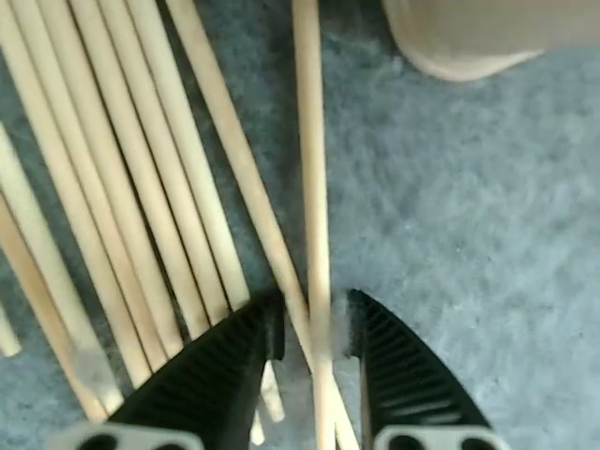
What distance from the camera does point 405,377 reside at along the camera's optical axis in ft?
0.295

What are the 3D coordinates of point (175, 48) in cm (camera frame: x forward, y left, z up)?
(10.0, 3.2, 4.2)

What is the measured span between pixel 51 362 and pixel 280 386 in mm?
66

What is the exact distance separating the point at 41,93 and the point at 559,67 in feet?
0.417

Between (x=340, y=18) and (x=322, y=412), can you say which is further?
(x=322, y=412)

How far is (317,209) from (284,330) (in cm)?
3.8

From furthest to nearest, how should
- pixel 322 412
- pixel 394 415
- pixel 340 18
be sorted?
pixel 322 412 > pixel 340 18 > pixel 394 415

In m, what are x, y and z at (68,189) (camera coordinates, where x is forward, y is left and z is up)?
(0.105, 0.060, 0.009)

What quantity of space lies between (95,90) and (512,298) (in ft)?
0.408

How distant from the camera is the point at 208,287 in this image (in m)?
0.114

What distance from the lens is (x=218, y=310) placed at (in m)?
0.116

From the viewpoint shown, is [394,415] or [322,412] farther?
[322,412]

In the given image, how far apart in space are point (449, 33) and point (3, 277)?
0.125 meters

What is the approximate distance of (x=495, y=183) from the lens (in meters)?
0.115

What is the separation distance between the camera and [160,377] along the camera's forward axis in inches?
3.47

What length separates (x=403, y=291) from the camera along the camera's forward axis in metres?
0.122

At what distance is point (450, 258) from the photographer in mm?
120

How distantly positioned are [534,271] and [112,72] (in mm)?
123

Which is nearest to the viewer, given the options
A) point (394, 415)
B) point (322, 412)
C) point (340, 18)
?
point (394, 415)

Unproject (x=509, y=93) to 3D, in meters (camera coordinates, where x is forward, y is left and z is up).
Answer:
(0.109, -0.051, 0.034)

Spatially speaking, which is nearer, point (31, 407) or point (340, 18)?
point (340, 18)

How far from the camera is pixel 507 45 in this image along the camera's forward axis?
0.075 metres

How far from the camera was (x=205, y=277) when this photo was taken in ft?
0.370
